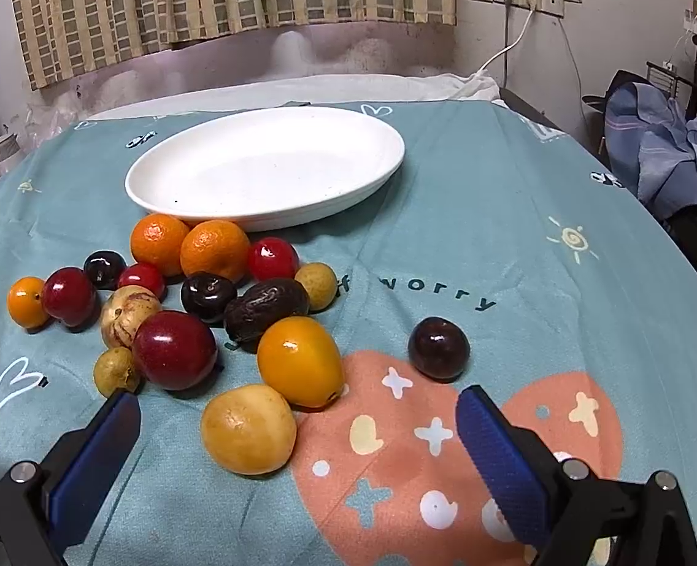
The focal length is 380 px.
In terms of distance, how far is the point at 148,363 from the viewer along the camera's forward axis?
0.154 metres

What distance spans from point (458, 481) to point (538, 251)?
15.6 cm

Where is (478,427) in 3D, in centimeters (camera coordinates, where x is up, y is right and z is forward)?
(-3.9, 3.7, 9.4)

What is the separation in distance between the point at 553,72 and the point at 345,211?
3.826 feet

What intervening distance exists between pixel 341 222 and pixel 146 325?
6.39 inches

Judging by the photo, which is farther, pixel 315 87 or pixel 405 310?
pixel 315 87

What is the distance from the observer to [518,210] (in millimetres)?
260

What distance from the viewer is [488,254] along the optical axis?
0.770 ft

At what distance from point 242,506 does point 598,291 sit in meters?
0.224

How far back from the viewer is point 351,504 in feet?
0.420

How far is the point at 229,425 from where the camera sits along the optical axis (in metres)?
0.130

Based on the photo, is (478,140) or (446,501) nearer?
(446,501)

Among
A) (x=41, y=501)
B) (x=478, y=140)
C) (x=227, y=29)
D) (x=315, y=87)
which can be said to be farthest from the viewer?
(x=227, y=29)

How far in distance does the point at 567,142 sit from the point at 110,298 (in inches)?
20.65

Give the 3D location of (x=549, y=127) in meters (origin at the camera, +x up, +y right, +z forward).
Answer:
(0.217, 0.293, 0.451)

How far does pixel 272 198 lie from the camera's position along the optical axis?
303 millimetres

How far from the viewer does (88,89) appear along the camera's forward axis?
1.003 meters

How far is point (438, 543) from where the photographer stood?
4.45 inches

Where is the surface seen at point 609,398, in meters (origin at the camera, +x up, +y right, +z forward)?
(-0.055, 0.129, 0.145)

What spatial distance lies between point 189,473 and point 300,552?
0.060 meters

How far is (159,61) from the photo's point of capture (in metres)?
0.980

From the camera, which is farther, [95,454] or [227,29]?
[227,29]

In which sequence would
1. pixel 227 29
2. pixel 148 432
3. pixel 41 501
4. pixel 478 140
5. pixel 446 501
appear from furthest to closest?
pixel 227 29
pixel 478 140
pixel 148 432
pixel 446 501
pixel 41 501
